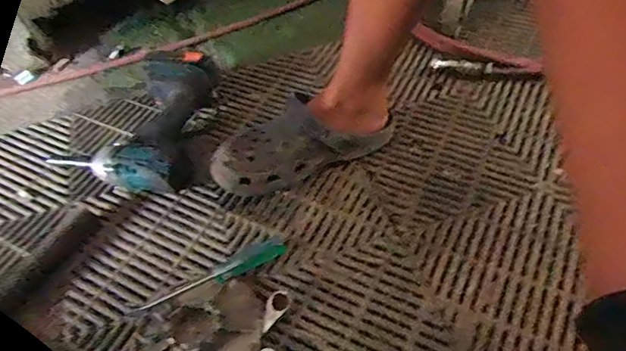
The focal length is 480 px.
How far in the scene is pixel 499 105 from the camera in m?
0.701

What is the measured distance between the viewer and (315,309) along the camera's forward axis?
0.527m

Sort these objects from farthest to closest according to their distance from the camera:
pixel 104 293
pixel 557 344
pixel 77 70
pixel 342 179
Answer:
1. pixel 77 70
2. pixel 342 179
3. pixel 104 293
4. pixel 557 344

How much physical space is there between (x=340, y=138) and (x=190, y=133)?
0.774ft

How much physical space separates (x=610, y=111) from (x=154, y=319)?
1.574 ft

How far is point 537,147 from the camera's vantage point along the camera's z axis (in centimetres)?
64.4

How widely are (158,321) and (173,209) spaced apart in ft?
0.521

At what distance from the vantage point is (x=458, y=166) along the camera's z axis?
64.4cm

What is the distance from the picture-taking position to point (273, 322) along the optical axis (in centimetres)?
51.1

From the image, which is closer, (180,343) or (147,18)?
(180,343)

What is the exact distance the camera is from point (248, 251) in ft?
1.858

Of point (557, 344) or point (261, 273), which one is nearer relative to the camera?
point (557, 344)

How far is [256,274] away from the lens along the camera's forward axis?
1.810 feet

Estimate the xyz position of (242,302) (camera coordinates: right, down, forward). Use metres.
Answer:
(-0.078, 0.140, 0.525)

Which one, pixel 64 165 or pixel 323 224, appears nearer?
pixel 323 224

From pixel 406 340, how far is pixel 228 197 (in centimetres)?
28.4

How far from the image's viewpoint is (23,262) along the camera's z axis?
0.564 m

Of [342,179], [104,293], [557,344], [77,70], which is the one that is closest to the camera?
[557,344]

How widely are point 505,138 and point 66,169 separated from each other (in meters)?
0.613

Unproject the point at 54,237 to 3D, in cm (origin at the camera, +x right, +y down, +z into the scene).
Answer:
(-31.5, 7.5, 58.0)

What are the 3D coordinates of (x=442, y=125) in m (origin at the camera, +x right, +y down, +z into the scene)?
(0.188, -0.072, 0.690)

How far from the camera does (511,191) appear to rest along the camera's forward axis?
0.606 meters

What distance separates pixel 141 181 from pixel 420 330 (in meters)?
0.381
